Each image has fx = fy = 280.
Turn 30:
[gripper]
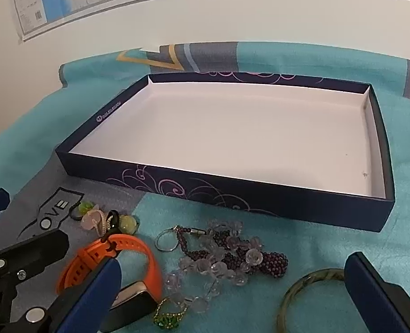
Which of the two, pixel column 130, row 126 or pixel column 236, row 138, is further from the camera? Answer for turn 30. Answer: Pixel column 130, row 126.
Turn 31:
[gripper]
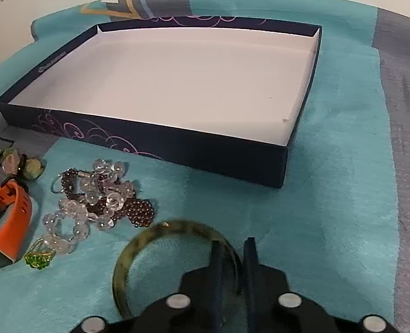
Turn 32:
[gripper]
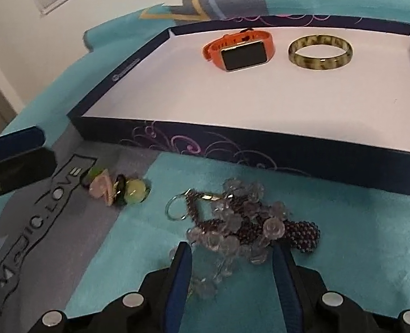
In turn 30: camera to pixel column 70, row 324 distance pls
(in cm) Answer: 6.4 centimetres.
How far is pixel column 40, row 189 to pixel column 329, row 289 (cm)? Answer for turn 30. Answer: 28.3 centimetres.
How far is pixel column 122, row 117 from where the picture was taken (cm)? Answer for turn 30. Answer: 33.6 centimetres.
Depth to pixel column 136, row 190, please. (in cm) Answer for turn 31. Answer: 16.1 centimetres.
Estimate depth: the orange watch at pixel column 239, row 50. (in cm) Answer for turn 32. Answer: 23.4 centimetres.
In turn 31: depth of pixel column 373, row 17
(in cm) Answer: 25.2 centimetres.
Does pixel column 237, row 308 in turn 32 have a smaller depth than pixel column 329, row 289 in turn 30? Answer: Yes.
